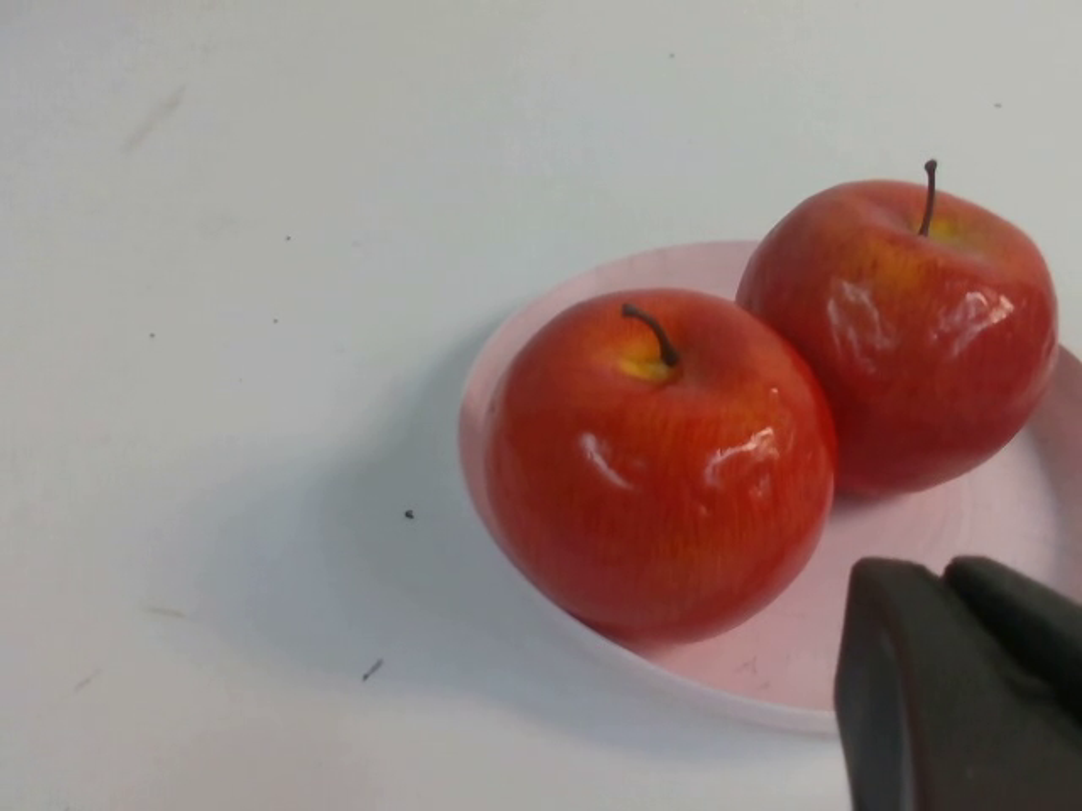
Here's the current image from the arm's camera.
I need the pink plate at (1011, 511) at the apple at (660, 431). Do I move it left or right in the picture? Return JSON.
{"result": "left"}

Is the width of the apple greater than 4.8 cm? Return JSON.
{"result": true}

